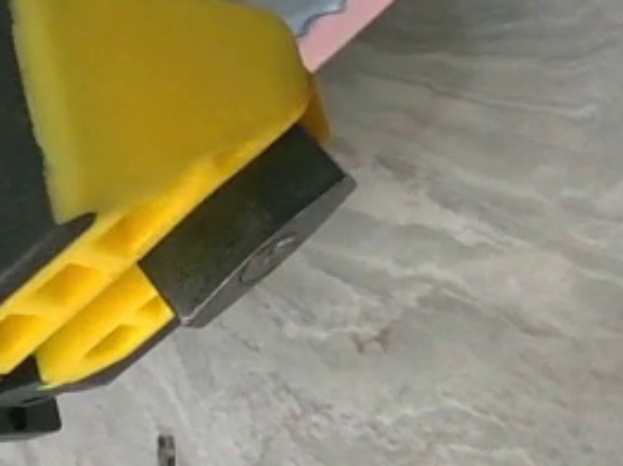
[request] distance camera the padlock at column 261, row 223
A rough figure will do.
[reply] 5in.
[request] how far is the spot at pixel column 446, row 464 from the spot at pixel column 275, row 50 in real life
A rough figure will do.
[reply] 3in.
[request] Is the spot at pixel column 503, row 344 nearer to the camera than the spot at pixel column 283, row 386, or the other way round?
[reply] The spot at pixel column 503, row 344.
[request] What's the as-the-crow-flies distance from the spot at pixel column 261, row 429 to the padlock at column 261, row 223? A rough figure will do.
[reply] 4in.
